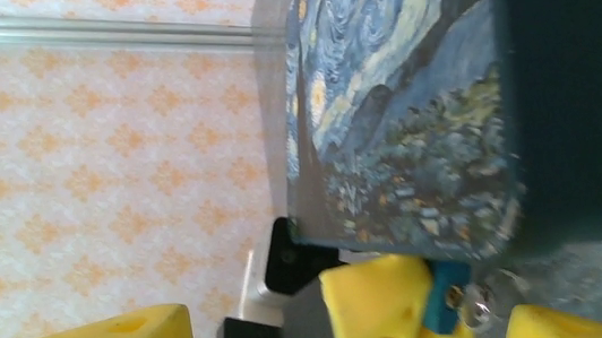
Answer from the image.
Query: To move the blue padlock at pixel (446, 294) toward the middle of the image, do I slide it right or left? Return JSON.
Result: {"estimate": "left"}
Query: If the camera turned toward the blue padlock at pixel (446, 294) and badly overshot, from which edge of the view would the blue padlock at pixel (446, 294) leave, left or right? Return JSON.
Result: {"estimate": "left"}
